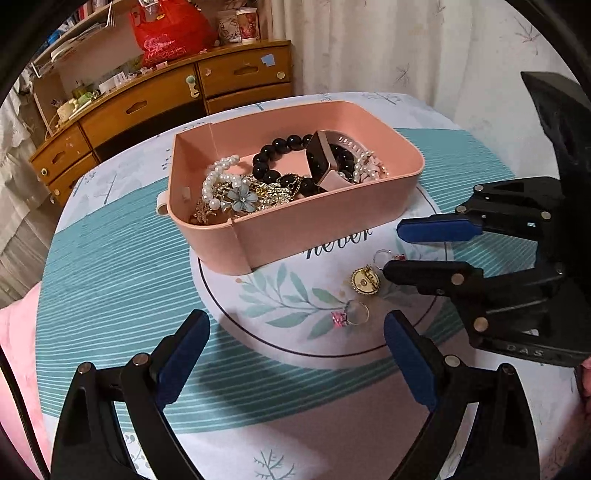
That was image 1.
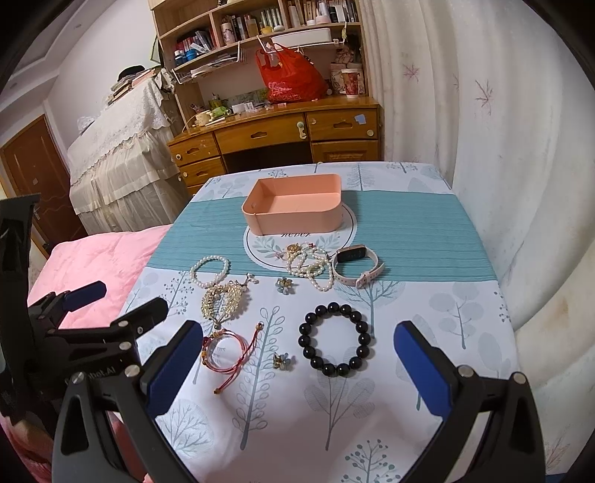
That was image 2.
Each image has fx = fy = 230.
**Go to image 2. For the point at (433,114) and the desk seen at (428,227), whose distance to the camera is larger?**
I'd go with the point at (433,114).

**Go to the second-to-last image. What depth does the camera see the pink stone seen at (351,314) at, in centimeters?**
Roughly 12.6 centimetres.

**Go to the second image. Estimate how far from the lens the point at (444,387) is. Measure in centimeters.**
I'd say 5.9 centimetres.

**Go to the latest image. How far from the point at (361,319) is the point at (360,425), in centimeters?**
Approximately 12.7 centimetres.

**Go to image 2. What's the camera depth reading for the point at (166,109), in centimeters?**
About 105.9 centimetres.

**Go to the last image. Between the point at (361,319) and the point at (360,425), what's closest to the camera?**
That would be the point at (360,425).

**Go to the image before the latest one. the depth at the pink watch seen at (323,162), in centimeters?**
Looks like 14.9 centimetres.

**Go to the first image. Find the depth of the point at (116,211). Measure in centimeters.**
Its depth is about 18.6 centimetres.

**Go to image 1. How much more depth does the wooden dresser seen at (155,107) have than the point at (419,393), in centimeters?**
51.6 centimetres more distance.

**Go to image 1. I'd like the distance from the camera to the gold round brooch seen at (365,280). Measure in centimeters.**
Depth: 13.3 centimetres.

